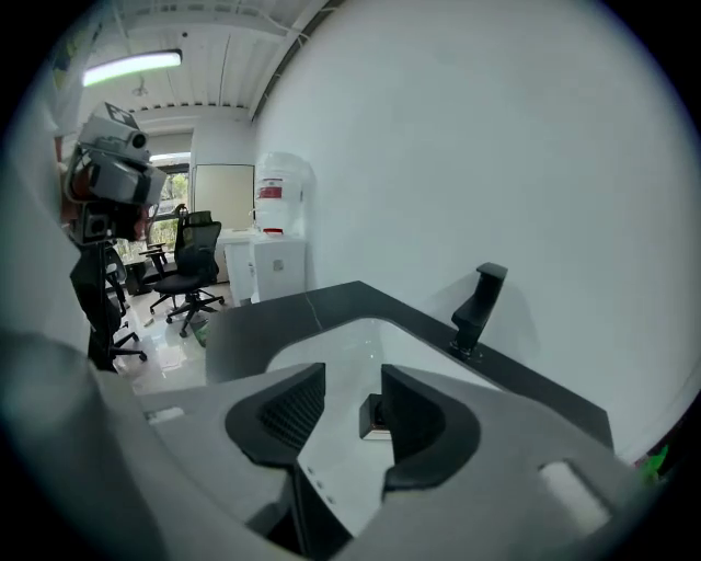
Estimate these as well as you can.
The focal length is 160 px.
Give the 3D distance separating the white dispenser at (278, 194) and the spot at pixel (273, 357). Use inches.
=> about 32 inches
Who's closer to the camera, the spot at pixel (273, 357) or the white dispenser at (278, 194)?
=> the spot at pixel (273, 357)
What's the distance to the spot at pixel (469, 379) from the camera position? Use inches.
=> about 9 inches
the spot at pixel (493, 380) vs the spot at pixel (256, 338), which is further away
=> the spot at pixel (256, 338)
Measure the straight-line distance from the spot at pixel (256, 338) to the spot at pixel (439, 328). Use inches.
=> about 16 inches
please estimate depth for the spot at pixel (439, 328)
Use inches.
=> about 14 inches
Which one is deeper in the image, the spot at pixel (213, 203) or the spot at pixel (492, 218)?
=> the spot at pixel (213, 203)
